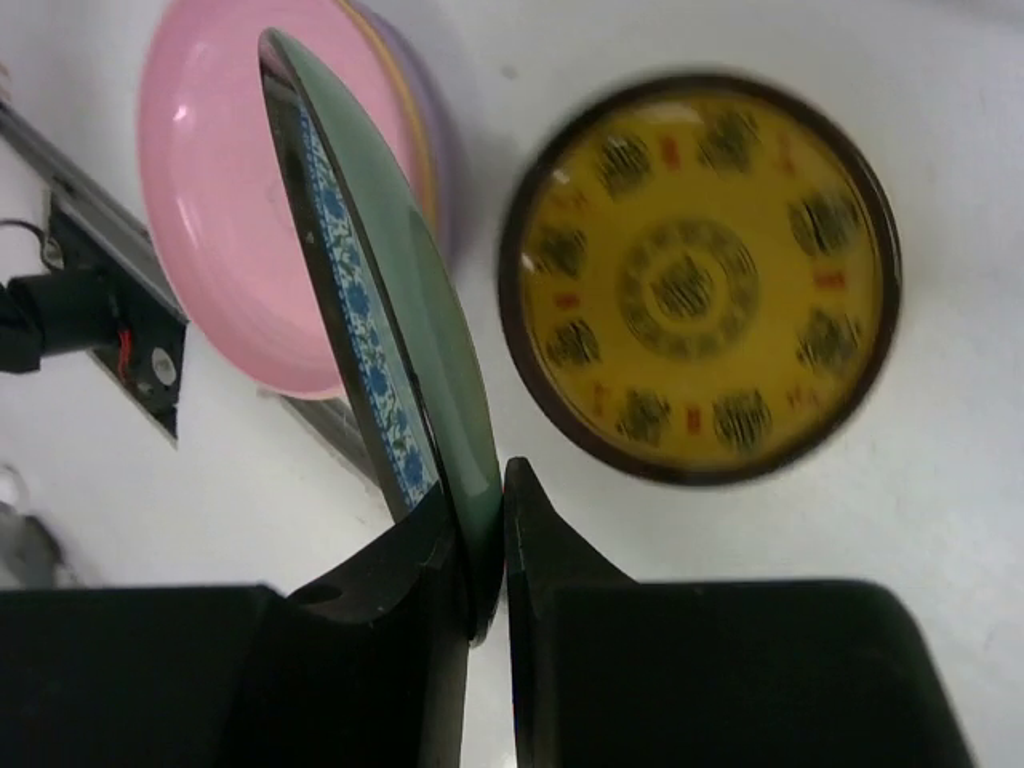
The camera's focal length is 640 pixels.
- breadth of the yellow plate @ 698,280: 14.7 cm
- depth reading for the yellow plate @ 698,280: 22.3 cm
